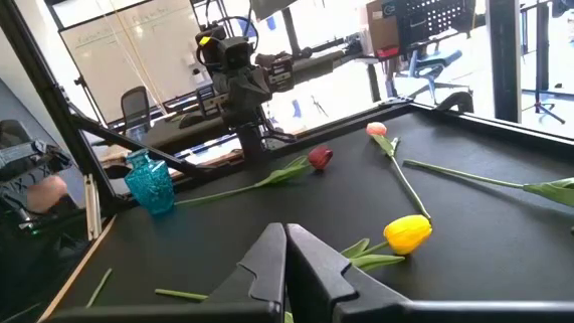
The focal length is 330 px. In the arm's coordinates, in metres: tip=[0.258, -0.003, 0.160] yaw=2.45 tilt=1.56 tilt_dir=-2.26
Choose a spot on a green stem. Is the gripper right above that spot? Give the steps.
Green stem: pixel (190, 296)
Spot straight below the gripper: below the image
Offset right in the image ≈ -0.152 m
Offset up in the image ≈ 0.216 m
Image right, in the arm's axes = (cos(yaw), sin(yaw)) = (cos(2.45), sin(2.45)) = (-0.770, 0.638)
Image up, in the arm's axes = (-sin(yaw), cos(yaw)) = (-0.638, -0.770)
Move = offset right × image right + offset up × image up = -0.152 × (-0.770, 0.638) + 0.216 × (-0.638, -0.770) = (-0.021, -0.263) m
Target = tip + move = (0.258, -0.003) + (-0.021, -0.263) = (0.237, -0.266) m
Length of the move = √((-0.021)² + (-0.263)²) = 0.264 m
Lined up (within 0.02 m)? 0.264 ≥ 0.02, so no
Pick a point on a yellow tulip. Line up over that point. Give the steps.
Yellow tulip: pixel (407, 231)
Spot straight below the gripper: below the image
Offset right in the image ≈ 0.099 m
Offset up in the image ≈ 0.190 m
Image right, in the arm's axes = (cos(yaw), sin(yaw)) = (cos(2.45), sin(2.45)) = (-0.770, 0.638)
Image up, in the arm's axes = (-sin(yaw), cos(yaw)) = (-0.638, -0.770)
Move = offset right × image right + offset up × image up = 0.099 × (-0.770, 0.638) + 0.190 × (-0.638, -0.770) = (-0.197, -0.083) m
Target = tip + move = (0.258, -0.003) + (-0.197, -0.083) = (0.061, -0.086) m
Length of the move = √((-0.197)² + (-0.083)²) = 0.214 m
Lined up to begin with (within 0.02 m)? 0.214 ≥ 0.02, so no
